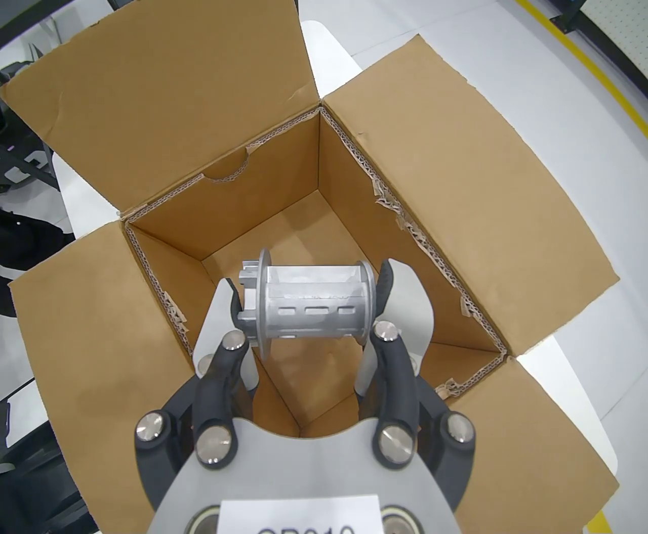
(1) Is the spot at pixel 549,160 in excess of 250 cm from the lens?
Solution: No.
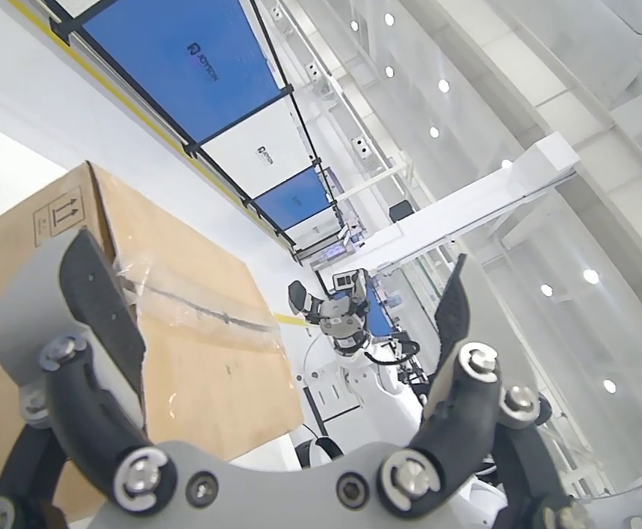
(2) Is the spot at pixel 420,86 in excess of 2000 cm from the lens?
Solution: No.
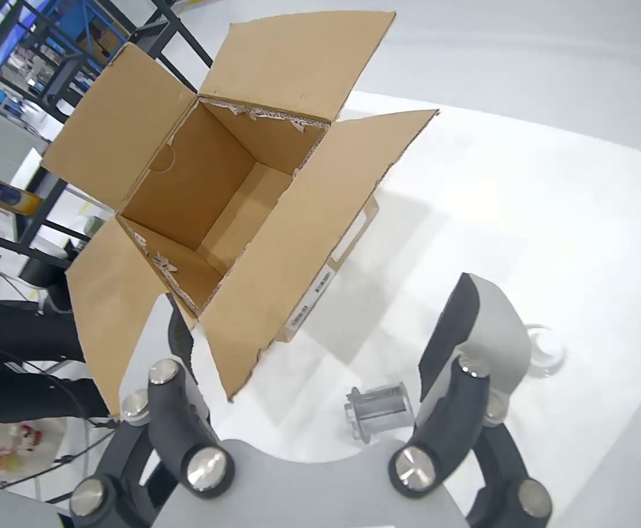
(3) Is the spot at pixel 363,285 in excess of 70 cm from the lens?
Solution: No.
